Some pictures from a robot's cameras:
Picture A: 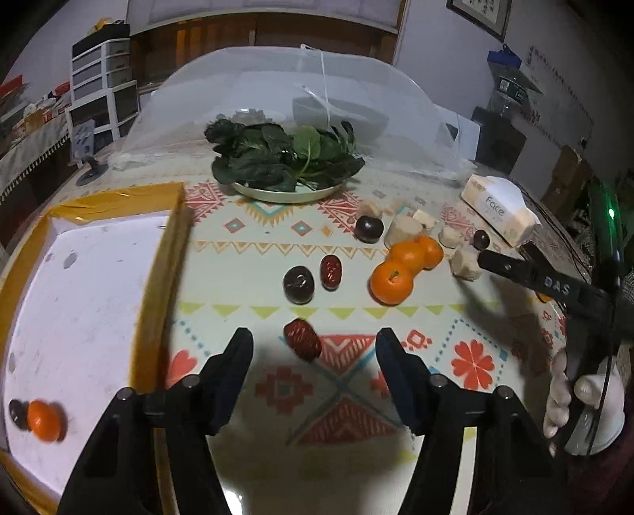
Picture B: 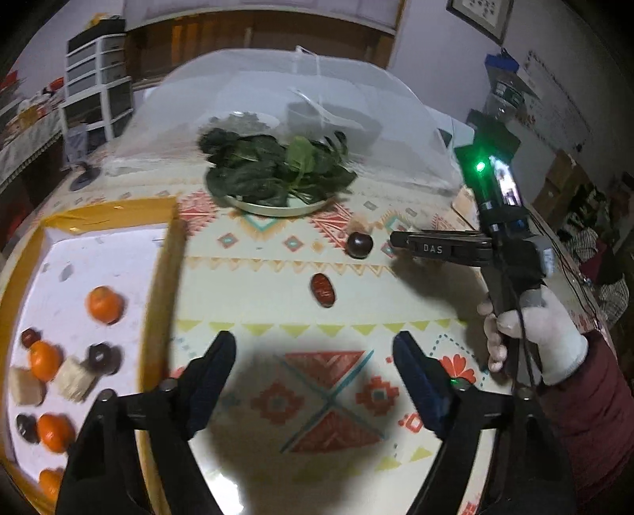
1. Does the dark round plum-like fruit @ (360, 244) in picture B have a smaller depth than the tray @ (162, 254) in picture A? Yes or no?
No.
